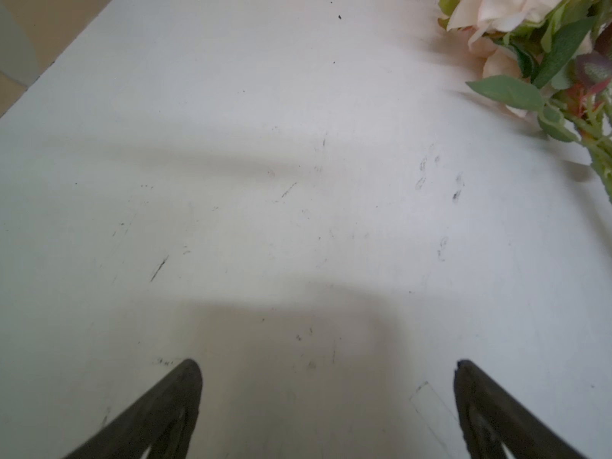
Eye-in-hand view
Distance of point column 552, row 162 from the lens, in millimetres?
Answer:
173 mm
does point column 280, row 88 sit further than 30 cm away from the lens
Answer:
No
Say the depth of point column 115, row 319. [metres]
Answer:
0.141 m
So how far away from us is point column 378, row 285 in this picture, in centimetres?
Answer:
14.2 cm
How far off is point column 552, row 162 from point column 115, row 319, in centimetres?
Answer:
29.6 cm
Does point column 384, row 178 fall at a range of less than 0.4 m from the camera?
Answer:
Yes
